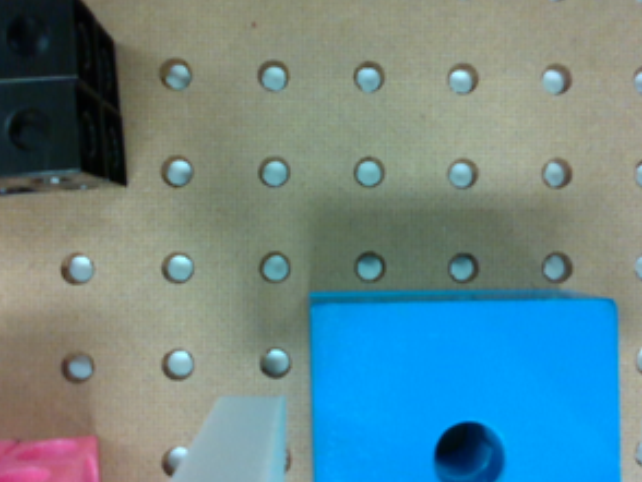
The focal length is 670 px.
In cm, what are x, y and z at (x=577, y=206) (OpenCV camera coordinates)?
(6.6, -0.9, 17.5)

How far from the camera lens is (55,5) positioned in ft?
0.427

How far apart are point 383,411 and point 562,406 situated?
0.126ft

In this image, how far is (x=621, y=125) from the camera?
17.6cm

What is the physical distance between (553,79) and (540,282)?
0.053 m

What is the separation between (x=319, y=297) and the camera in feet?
0.512

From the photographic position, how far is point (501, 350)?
0.470 feet

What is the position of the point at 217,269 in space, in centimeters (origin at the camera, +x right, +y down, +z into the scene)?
(-2.6, 0.7, 16.9)

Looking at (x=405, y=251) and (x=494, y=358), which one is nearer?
(x=494, y=358)

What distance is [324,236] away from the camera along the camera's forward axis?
0.170 m

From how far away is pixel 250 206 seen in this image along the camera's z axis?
0.555ft

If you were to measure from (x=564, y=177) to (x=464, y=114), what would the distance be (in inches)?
1.22

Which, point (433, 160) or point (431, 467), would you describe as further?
point (433, 160)

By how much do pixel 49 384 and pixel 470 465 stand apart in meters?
0.103

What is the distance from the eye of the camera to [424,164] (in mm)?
172

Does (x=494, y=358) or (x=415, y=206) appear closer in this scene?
(x=494, y=358)

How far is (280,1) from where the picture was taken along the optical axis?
6.69 inches

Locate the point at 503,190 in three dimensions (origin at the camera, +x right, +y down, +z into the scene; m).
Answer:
(0.047, -0.013, 0.173)

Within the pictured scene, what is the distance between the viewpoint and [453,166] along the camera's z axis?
174 mm

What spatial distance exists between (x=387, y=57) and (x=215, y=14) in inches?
1.76

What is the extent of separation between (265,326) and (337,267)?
0.078ft
